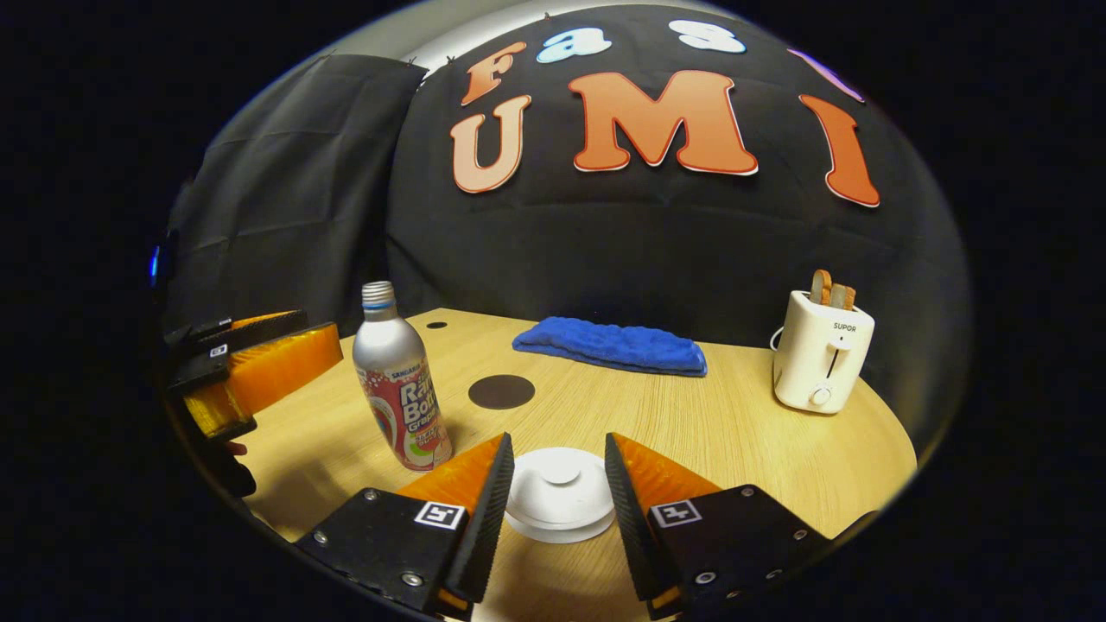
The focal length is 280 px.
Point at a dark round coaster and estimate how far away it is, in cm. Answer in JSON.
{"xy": [500, 392], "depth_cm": 37.0}
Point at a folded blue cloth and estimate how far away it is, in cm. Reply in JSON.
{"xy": [610, 344], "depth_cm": 48.2}
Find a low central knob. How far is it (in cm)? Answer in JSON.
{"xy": [562, 472], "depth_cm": 15.0}
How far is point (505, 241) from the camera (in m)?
0.663
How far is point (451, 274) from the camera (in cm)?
79.9
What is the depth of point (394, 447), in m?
0.193
